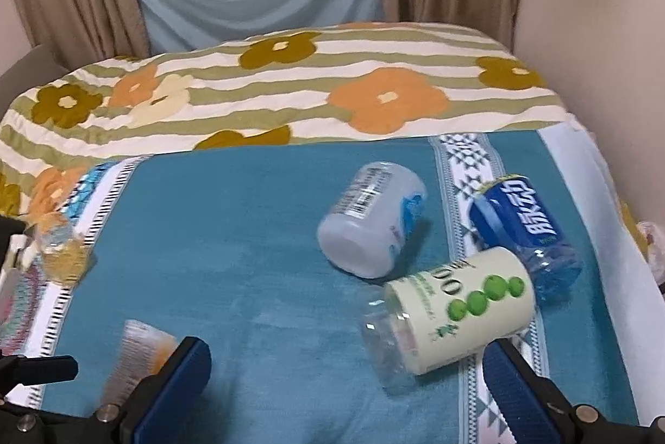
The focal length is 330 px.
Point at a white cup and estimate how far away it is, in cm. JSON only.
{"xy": [370, 225], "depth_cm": 22.0}
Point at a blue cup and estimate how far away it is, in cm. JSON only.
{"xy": [527, 230], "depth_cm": 20.2}
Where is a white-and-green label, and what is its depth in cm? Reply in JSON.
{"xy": [451, 318], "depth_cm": 17.6}
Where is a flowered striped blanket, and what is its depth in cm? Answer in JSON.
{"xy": [288, 89], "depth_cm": 78.6}
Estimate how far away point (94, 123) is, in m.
0.852
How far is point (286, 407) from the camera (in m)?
0.209
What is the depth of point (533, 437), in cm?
7.0
